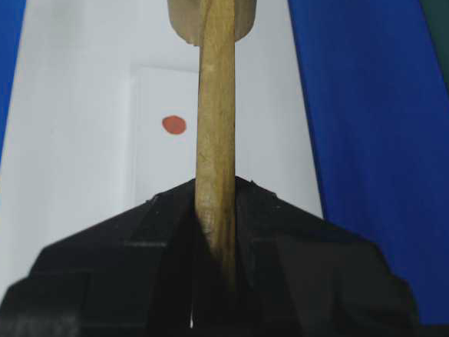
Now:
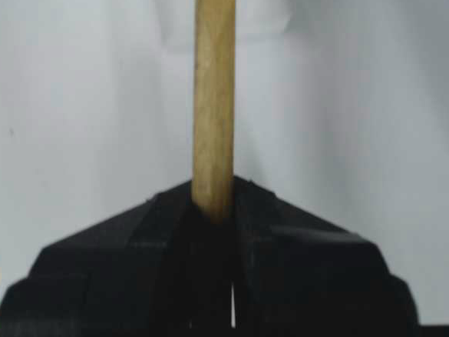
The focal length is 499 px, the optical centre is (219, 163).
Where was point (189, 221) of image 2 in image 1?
on the gripper
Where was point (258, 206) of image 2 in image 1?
on the gripper
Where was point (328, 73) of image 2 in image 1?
out of view
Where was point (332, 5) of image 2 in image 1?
out of view
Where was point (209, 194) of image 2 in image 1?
moved
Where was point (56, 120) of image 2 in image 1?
out of view
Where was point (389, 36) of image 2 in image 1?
out of view
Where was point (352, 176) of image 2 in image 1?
out of view
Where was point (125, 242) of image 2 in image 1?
on the gripper
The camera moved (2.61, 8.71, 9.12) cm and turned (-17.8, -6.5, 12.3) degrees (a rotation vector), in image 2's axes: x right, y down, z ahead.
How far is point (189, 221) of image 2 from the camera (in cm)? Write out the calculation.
In image 1: it moves with the camera, so can't triangulate
Depth by eye ≈ 12.0 cm
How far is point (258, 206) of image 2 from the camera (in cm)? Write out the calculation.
In image 1: it moves with the camera, so can't triangulate
Depth by eye ≈ 12.0 cm
